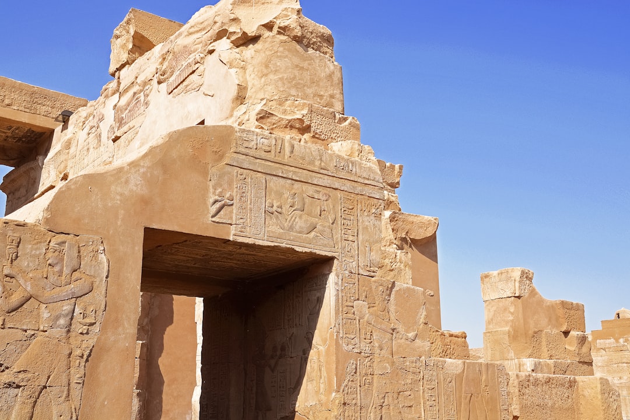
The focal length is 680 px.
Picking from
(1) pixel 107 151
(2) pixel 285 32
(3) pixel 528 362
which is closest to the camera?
(2) pixel 285 32

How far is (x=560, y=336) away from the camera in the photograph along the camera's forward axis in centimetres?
1023

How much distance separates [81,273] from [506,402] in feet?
13.4

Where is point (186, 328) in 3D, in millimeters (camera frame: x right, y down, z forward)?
(-2049, 1891, 10875)

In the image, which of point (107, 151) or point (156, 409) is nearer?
point (107, 151)

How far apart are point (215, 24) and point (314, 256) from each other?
2108 millimetres

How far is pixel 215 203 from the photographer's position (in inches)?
176

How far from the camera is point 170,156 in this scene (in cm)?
439

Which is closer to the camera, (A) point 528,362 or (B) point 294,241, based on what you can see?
(B) point 294,241

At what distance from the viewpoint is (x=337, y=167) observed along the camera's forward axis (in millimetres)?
5199

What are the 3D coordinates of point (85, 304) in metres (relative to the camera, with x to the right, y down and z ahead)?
(-1.29, 0.53, 3.85)

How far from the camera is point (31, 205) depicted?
423 cm

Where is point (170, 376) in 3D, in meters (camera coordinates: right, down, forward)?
(-2.23, 2.57, 10.55)

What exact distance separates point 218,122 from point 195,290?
1776mm

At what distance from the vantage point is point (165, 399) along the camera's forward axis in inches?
410

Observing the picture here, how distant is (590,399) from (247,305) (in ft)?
13.2

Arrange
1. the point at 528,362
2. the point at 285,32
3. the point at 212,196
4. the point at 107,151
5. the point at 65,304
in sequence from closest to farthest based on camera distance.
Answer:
the point at 65,304 < the point at 212,196 < the point at 285,32 < the point at 107,151 < the point at 528,362

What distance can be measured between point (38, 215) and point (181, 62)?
2447 millimetres

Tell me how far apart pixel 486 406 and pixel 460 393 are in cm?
43

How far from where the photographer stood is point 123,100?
6.71 metres

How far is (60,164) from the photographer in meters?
7.54

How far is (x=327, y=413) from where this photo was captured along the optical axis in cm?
474
